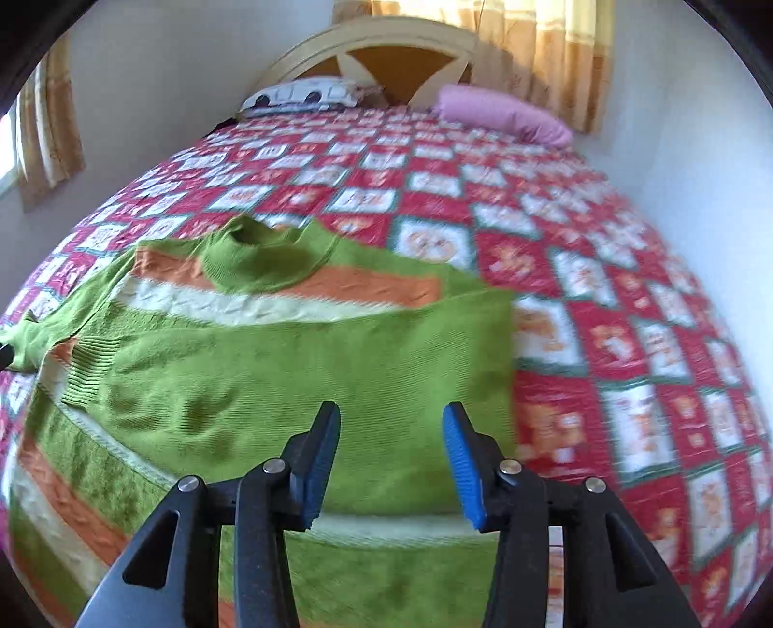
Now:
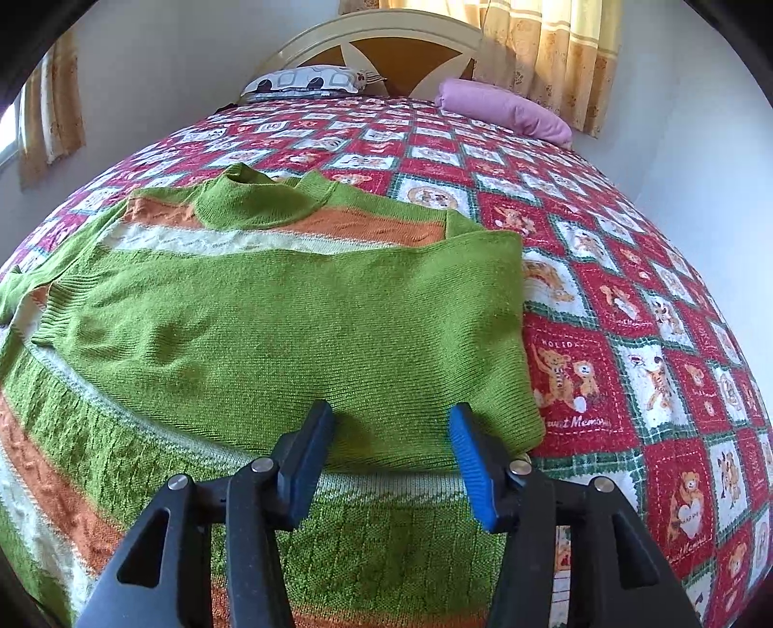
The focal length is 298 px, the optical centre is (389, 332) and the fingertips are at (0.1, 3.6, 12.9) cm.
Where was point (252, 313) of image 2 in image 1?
[269, 385]
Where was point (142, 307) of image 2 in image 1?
[169, 380]
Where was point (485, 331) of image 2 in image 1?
[476, 392]
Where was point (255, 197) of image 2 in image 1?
[260, 261]
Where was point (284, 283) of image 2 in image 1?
[295, 354]
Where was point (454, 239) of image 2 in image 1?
[449, 301]
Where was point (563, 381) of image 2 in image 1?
[549, 434]
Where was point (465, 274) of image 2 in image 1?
[458, 337]
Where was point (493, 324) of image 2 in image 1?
[483, 386]
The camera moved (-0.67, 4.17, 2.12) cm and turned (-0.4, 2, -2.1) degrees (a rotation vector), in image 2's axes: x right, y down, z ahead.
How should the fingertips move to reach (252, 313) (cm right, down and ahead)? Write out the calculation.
Same point in image 1: (269, 385)
Lens distortion: too large to triangulate
Estimated depth ≈ 14.1 cm
Right of the camera ≈ -7.0 cm
Down from the camera ≈ -1.0 cm
From the fingertips = (right, down, depth) − fingertips = (-7.0, -1.0, 14.1) − (0.1, 3.6, 12.9) = (-7.1, -4.6, 1.2) cm
Is that point where the fingertips would close? no
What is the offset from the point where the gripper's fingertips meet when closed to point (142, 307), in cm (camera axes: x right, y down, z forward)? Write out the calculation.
Same point in image 1: (169, 380)
Lens distortion: too large to triangulate
Estimated depth ≈ 13.6 cm
Right of the camera ≈ -15.2 cm
Down from the camera ≈ -1.5 cm
From the fingertips = (right, down, depth) − fingertips = (-15.2, -1.5, 13.6) − (0.1, 3.6, 12.9) = (-15.3, -5.1, 0.7) cm
Is that point where the fingertips would close? no
